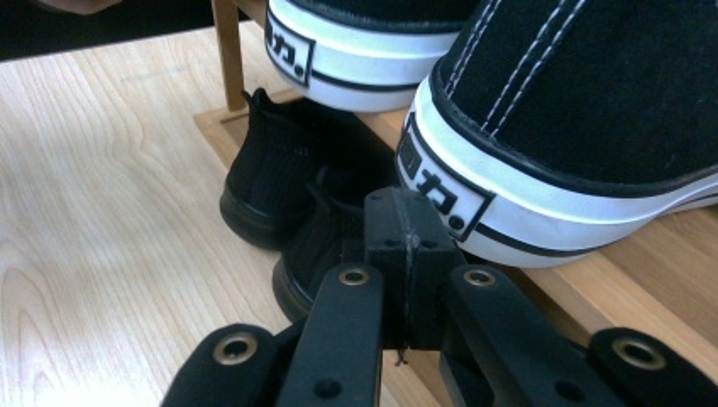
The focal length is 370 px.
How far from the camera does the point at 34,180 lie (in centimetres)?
31.8

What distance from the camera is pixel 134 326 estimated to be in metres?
0.258

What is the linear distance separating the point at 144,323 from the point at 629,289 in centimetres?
28.5

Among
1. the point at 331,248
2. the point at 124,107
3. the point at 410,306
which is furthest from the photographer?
the point at 124,107

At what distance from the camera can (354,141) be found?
9.86 inches

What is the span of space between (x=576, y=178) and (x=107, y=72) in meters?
0.500

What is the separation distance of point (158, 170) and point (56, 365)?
0.176 metres

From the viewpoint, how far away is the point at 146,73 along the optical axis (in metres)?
0.433

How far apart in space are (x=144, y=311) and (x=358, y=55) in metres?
0.248

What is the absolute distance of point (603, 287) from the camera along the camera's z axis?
0.112 m

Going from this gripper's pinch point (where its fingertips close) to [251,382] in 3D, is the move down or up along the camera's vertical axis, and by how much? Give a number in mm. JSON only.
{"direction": "down", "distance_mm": 18}

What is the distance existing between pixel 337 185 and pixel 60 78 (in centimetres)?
38.8

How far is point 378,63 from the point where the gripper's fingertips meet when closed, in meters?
0.054

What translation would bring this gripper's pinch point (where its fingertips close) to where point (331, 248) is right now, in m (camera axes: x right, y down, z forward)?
(-0.025, 0.020, 0.101)

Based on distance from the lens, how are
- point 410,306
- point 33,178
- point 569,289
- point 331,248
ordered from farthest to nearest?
point 33,178, point 331,248, point 569,289, point 410,306

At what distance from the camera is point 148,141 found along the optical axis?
367 mm

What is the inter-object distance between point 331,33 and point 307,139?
124mm

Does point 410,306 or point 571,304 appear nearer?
point 410,306

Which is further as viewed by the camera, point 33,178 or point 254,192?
point 33,178

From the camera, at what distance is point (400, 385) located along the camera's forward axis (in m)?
0.256

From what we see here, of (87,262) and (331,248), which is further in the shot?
(87,262)

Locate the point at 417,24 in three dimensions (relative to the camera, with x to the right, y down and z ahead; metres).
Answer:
(0.019, -0.057, 0.118)

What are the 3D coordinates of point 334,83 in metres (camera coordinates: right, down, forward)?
(-0.008, -0.041, 0.128)

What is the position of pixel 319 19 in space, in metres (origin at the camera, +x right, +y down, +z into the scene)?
(-0.013, -0.059, 0.117)

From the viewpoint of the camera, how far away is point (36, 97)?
14.95 inches

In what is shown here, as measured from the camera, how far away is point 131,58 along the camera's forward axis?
0.448 metres

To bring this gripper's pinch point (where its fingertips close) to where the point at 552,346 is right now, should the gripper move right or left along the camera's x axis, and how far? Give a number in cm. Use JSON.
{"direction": "right", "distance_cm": 2.0}
